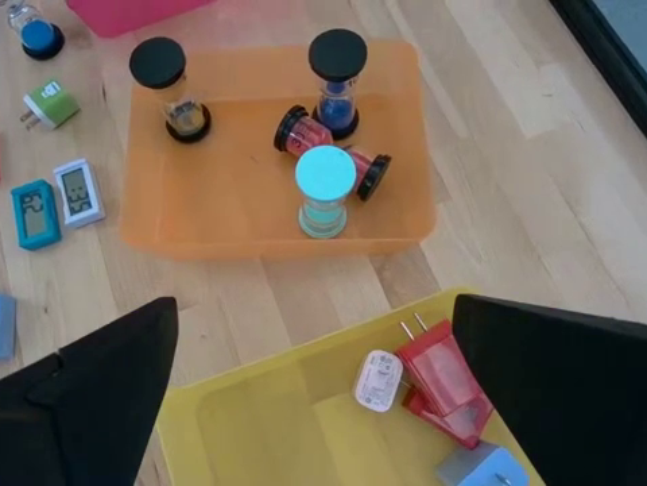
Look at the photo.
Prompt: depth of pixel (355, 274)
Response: 40.1 centimetres.

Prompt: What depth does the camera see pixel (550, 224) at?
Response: 41.9 centimetres.

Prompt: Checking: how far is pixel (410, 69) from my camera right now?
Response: 40.1 centimetres.

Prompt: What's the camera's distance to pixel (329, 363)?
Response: 37.7 centimetres.

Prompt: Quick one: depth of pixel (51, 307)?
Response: 38.4 centimetres.

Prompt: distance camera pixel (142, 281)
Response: 39.3 centimetres.

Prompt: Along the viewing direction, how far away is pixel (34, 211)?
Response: 39.7 centimetres.

